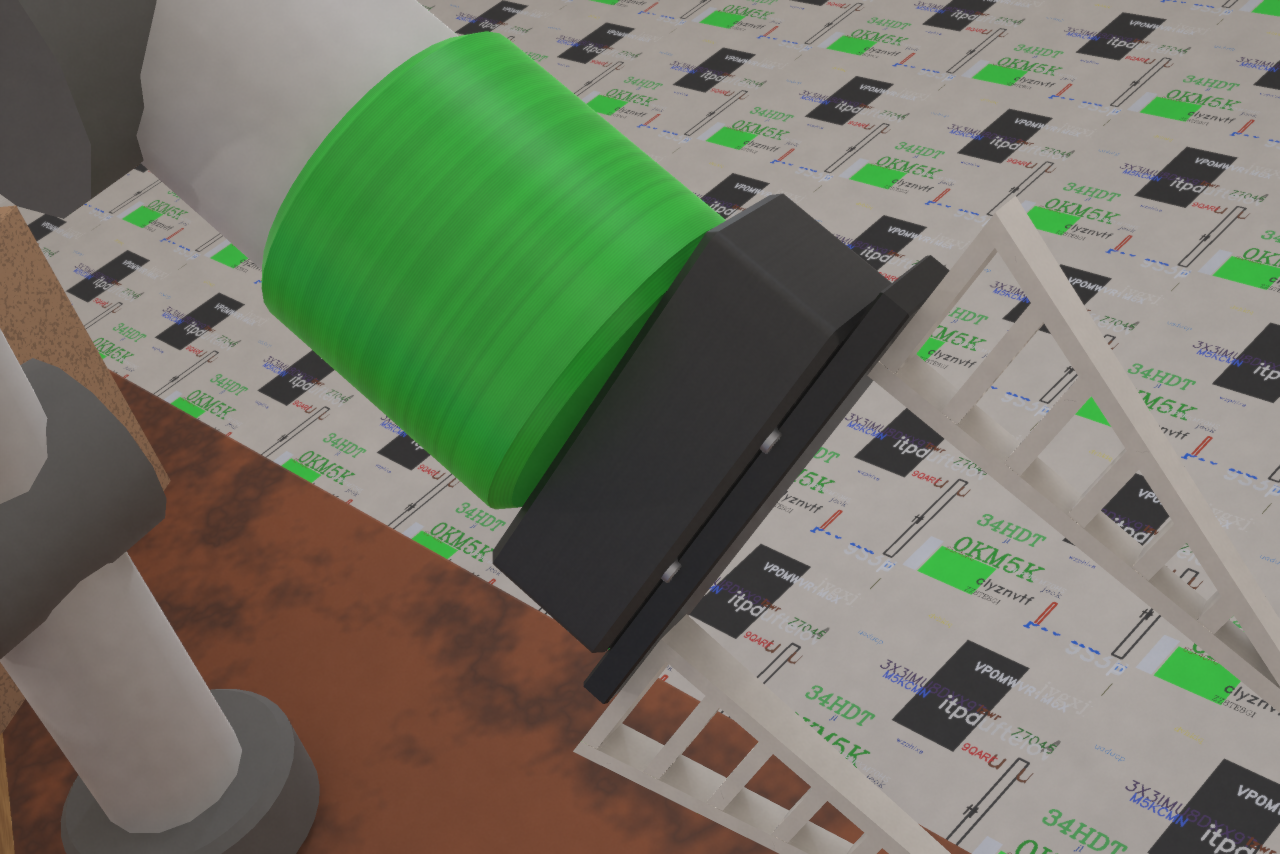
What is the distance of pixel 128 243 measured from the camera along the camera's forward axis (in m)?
2.539

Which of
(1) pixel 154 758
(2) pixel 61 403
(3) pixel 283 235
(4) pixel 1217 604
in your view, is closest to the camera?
(4) pixel 1217 604

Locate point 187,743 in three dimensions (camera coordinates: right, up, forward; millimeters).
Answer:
(-168, -118, 671)

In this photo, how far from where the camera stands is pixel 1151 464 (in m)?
0.279

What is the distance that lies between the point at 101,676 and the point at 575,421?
380 millimetres

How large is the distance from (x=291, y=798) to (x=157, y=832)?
0.167 feet

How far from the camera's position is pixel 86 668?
632 mm

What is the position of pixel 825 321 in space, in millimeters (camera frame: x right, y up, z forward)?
(29, 17, 287)

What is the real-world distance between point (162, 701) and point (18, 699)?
195mm

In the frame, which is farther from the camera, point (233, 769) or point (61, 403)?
point (233, 769)

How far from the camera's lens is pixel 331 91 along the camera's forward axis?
0.307 m

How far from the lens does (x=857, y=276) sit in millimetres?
303

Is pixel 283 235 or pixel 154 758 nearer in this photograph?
pixel 283 235

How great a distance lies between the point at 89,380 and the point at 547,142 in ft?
2.034

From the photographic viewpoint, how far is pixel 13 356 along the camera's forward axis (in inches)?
23.04

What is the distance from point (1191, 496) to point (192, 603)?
0.639 metres

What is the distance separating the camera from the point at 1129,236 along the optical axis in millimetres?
1928

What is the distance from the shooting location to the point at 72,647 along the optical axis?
626 millimetres

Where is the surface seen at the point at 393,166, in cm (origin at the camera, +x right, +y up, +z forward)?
(-4.1, 4.3, 29.8)

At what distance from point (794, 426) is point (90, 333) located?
220.3cm

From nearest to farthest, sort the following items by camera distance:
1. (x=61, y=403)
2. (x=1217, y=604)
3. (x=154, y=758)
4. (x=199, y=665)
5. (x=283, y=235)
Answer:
(x=1217, y=604)
(x=283, y=235)
(x=61, y=403)
(x=154, y=758)
(x=199, y=665)

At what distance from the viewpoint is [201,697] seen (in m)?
0.680

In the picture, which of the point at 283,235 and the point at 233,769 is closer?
the point at 283,235
